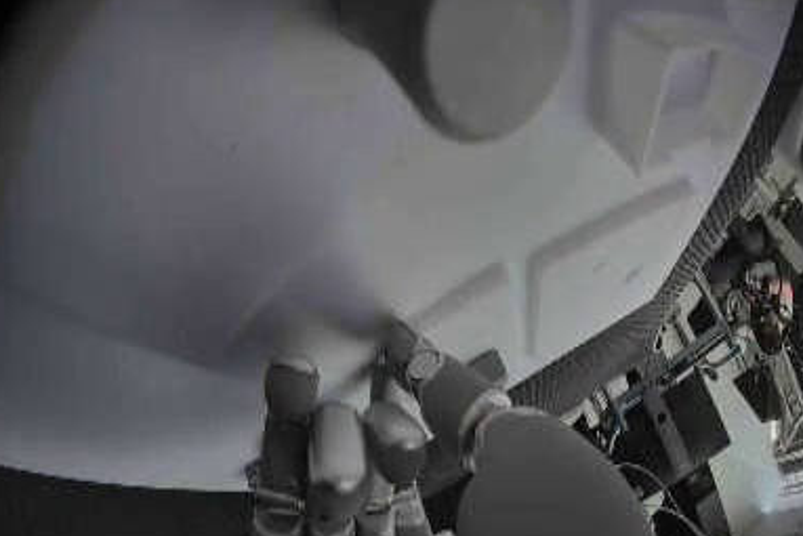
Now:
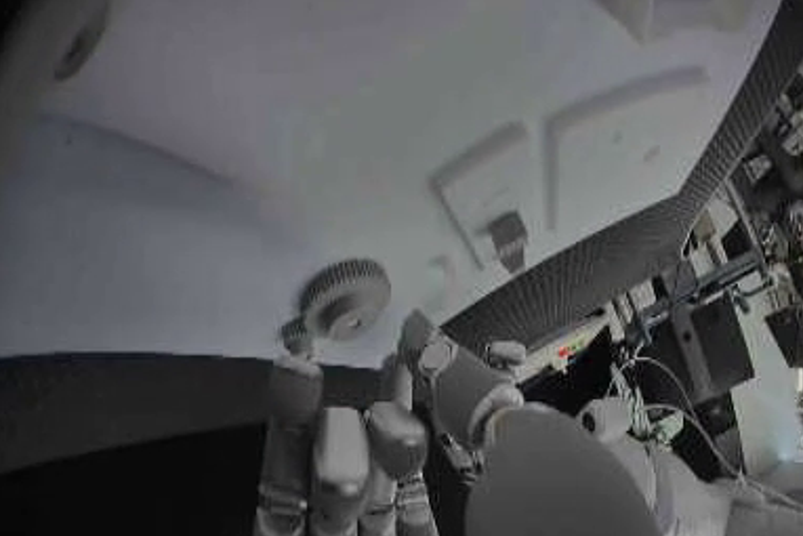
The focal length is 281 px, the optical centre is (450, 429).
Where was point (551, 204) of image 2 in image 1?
[531, 334]
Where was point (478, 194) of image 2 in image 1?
[455, 339]
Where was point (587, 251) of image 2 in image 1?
[564, 364]
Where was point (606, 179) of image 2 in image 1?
[586, 303]
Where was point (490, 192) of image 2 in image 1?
[468, 335]
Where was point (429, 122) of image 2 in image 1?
[403, 272]
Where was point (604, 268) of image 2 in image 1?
[580, 374]
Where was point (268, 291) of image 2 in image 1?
[232, 432]
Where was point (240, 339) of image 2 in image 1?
[205, 471]
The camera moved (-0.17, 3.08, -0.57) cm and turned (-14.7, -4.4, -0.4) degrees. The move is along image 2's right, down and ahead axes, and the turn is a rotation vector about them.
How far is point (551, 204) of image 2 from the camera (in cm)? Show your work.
Same point in image 1: (531, 334)
Lens distortion: too large to triangulate
Depth by eye: about 17.1 cm
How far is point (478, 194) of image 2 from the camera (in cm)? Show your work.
Same point in image 1: (455, 339)
Lens distortion: too large to triangulate
Depth by eye: about 13.3 cm
